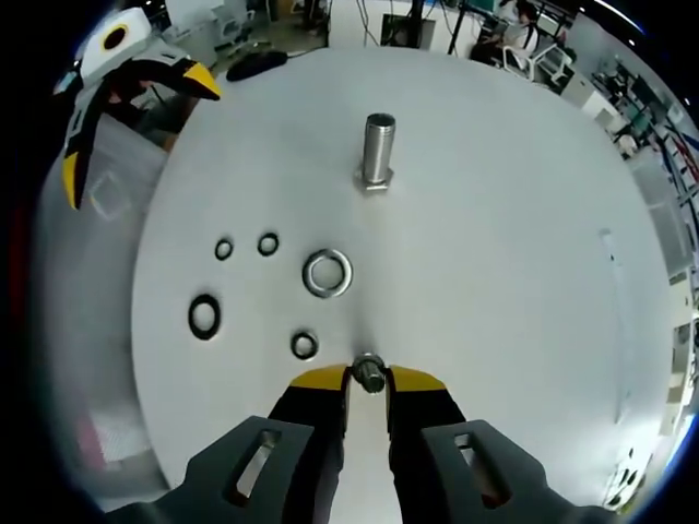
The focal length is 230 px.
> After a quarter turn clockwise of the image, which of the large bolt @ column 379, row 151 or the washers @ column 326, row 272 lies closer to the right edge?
the large bolt
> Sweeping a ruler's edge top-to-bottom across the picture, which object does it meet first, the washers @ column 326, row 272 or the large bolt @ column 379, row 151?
the large bolt
